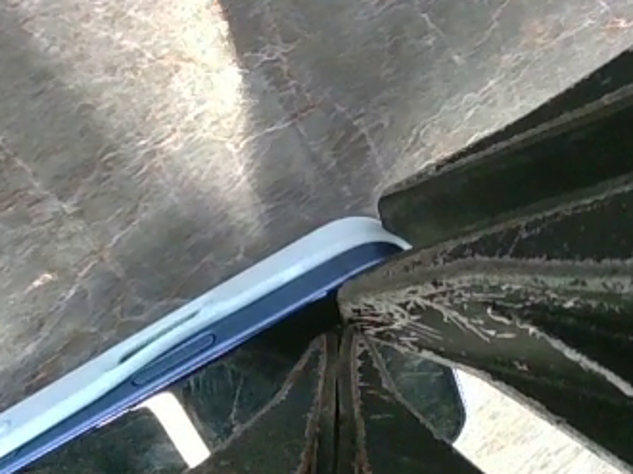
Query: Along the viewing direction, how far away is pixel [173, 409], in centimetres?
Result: 14.5 centimetres
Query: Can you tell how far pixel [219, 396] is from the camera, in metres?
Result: 0.148 metres
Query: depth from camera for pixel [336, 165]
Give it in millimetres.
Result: 152 millimetres
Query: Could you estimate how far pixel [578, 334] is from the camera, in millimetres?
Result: 108 millimetres
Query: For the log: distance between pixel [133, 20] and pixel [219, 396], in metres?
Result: 0.071 metres
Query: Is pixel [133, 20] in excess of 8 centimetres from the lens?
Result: Yes
